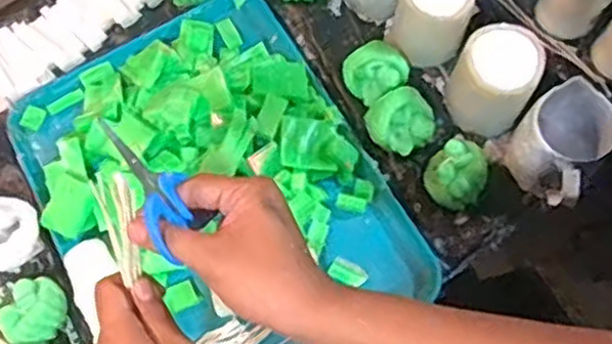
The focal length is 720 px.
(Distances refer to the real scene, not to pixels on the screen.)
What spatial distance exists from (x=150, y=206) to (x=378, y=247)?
0.376 metres

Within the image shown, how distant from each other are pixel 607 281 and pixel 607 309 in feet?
0.189

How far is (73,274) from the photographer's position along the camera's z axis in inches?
29.53

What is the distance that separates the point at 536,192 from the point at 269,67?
0.319 metres

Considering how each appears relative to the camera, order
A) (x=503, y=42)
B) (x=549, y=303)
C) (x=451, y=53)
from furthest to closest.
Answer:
(x=549, y=303), (x=451, y=53), (x=503, y=42)

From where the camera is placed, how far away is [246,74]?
2.640ft

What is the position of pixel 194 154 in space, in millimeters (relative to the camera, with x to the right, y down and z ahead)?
(-121, -20, 778)

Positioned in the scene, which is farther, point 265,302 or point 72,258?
point 72,258

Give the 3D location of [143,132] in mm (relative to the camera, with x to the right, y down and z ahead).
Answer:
(-179, -43, 783)

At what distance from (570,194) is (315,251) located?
10.17 inches

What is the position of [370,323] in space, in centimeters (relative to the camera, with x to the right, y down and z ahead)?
(4.0, 9.4, 45.9)

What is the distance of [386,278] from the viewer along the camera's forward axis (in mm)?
780

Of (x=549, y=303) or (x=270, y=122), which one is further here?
(x=549, y=303)

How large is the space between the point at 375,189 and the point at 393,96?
104 millimetres

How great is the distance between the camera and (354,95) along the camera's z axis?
0.822 metres

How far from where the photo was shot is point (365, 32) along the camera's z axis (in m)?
0.860

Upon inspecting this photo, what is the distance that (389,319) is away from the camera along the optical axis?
45.8cm

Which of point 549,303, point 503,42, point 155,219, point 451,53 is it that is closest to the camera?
point 155,219

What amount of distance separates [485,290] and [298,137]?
0.512 metres

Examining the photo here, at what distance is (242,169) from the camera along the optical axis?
2.518 feet

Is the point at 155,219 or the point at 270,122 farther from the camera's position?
the point at 270,122

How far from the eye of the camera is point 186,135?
30.68 inches

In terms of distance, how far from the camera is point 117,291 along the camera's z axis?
478 mm
